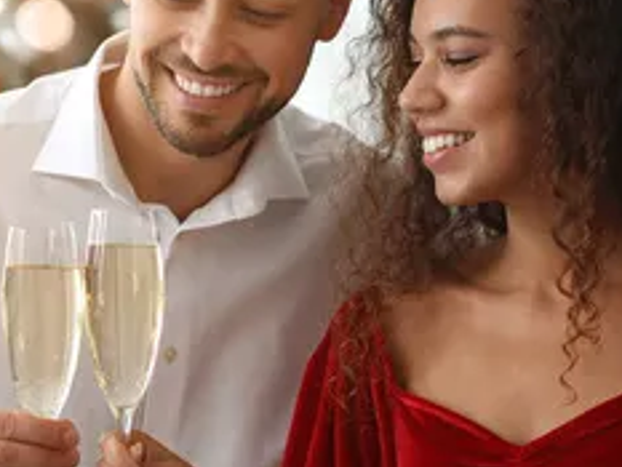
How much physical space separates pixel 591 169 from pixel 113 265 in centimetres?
48

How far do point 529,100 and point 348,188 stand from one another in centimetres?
35

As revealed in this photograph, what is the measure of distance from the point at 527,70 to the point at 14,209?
577 mm

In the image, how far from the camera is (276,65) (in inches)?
77.6

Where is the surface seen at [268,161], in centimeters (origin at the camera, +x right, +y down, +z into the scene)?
(-4, -7, 208)

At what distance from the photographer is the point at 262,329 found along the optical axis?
81.1 inches

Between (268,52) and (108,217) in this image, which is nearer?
(108,217)

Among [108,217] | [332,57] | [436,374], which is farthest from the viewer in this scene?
[332,57]

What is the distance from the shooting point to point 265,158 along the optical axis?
6.82ft

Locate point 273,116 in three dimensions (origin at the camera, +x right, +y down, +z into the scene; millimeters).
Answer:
(-37, -117, 2035)

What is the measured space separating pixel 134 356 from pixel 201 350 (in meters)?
0.48

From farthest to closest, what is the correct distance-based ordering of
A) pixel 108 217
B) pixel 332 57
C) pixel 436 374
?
pixel 332 57
pixel 436 374
pixel 108 217

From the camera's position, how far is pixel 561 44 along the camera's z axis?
5.85 ft

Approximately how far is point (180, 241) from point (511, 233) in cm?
35

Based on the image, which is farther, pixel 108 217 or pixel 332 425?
pixel 332 425

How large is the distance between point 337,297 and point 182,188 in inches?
7.6

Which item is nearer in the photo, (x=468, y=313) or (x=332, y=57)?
(x=468, y=313)

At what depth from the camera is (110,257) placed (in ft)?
5.12

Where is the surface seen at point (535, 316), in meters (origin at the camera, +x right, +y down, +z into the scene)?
(0.21, 0.08, 1.87)

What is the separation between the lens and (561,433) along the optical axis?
5.83ft

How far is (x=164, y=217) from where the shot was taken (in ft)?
6.72

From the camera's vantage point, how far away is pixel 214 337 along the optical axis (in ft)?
6.70

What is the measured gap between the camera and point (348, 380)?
1890mm
